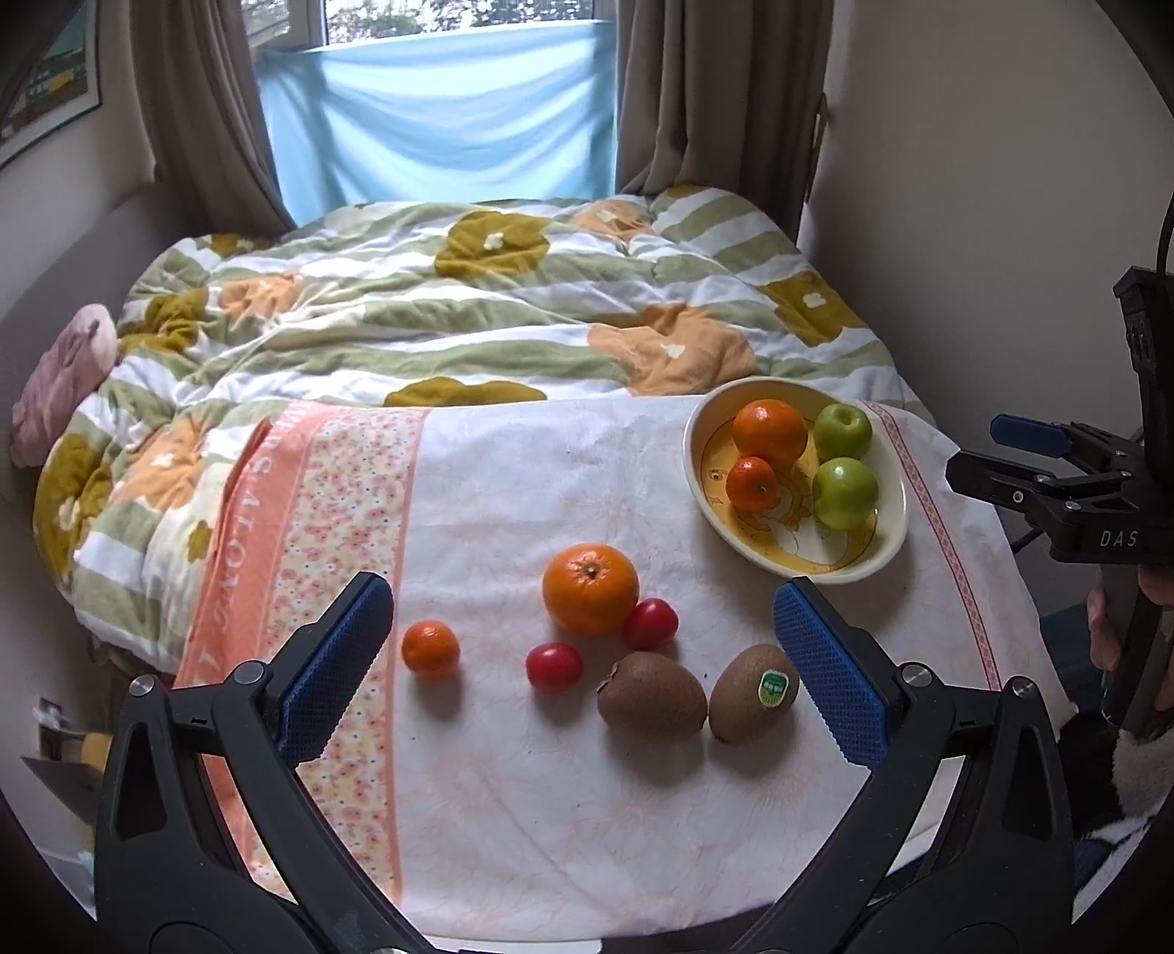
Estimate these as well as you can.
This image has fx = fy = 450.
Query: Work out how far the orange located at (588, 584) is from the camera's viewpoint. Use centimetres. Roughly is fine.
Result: About 25 centimetres from the camera.
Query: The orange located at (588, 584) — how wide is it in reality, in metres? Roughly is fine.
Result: roughly 0.06 metres
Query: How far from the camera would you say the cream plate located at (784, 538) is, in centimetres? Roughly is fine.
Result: Estimated at 31 centimetres.
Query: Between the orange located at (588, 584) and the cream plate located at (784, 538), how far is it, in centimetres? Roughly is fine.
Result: roughly 16 centimetres
